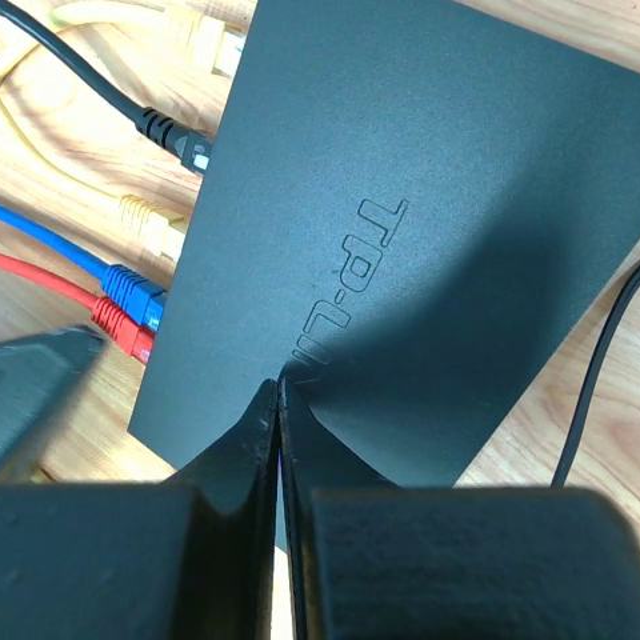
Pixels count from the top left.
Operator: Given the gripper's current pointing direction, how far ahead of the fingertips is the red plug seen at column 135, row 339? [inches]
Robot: 1.2 inches.
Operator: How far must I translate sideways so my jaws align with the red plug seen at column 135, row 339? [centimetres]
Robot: Looks like 5.1 centimetres left.
